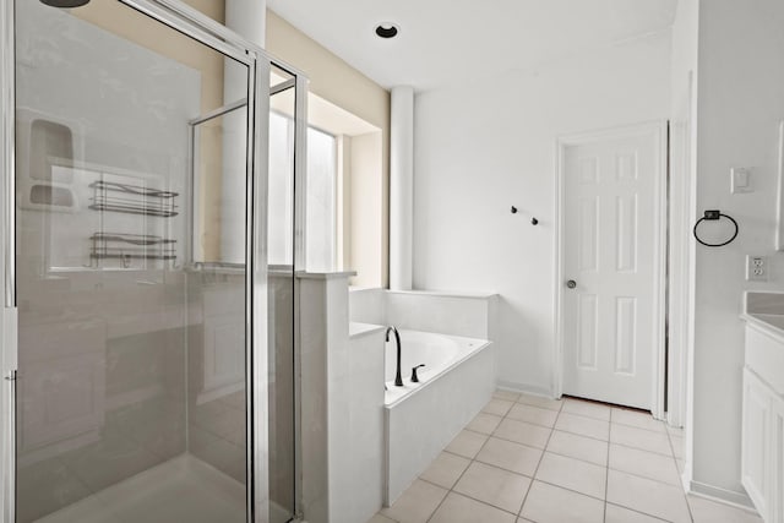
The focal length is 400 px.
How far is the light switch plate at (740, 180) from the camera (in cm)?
178.4
